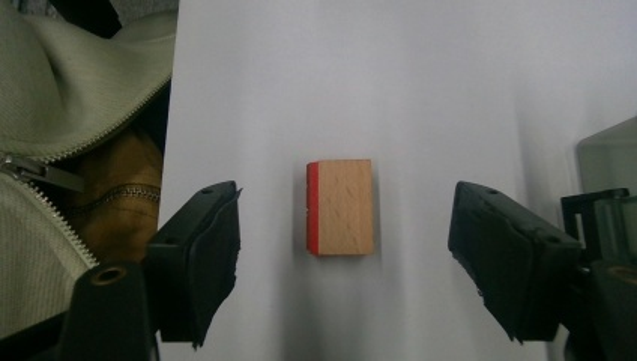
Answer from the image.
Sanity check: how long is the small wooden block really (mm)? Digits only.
35
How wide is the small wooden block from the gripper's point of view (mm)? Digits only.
25
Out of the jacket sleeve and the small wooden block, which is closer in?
small wooden block
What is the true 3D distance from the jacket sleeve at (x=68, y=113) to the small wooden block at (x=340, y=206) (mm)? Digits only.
175
